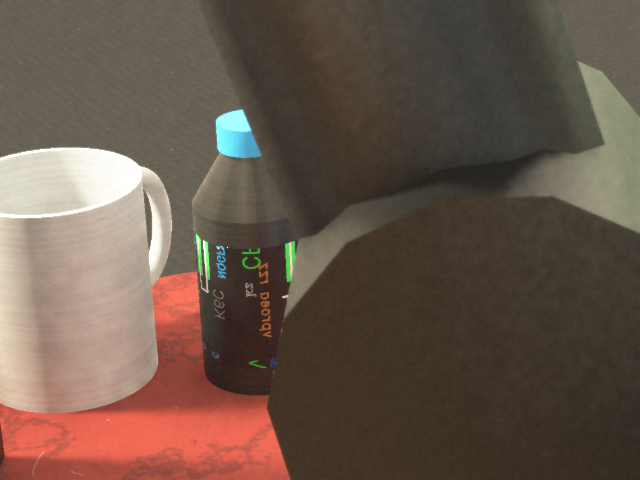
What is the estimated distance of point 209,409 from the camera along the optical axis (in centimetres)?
76.9

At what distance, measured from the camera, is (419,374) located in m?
0.372

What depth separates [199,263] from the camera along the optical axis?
0.770 m

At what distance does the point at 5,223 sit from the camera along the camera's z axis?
0.734m

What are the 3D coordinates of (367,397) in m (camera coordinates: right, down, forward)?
(0.011, 0.037, 0.375)

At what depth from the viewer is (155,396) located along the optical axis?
0.783 m

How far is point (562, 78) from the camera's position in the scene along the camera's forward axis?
382mm

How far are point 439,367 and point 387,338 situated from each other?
0.014 metres

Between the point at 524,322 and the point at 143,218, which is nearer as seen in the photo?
the point at 524,322

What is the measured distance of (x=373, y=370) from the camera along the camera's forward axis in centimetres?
37.2

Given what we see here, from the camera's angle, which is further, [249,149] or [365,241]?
[249,149]

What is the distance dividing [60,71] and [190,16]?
18.60 inches

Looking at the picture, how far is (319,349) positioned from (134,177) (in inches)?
16.75

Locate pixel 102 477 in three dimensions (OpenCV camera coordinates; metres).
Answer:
(-0.097, 0.106, 0.718)

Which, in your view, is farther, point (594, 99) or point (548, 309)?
point (594, 99)

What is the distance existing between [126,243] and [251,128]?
1.212 ft

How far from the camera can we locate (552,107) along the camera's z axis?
378 millimetres
